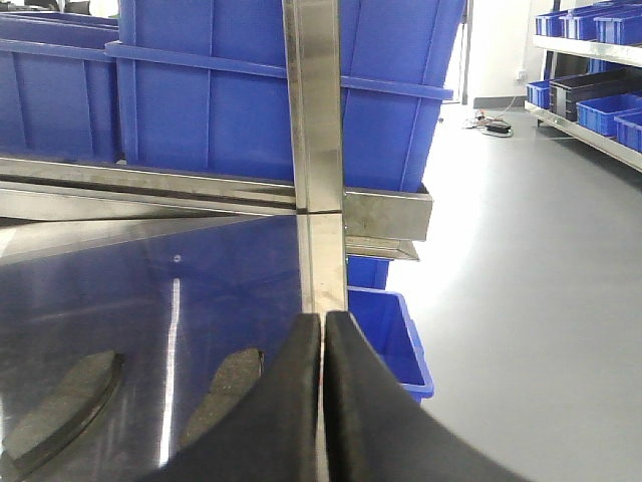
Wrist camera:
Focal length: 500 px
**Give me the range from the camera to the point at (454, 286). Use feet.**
7.0 feet.

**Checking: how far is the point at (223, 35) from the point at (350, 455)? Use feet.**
2.2 feet.

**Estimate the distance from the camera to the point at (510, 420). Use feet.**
4.7 feet.

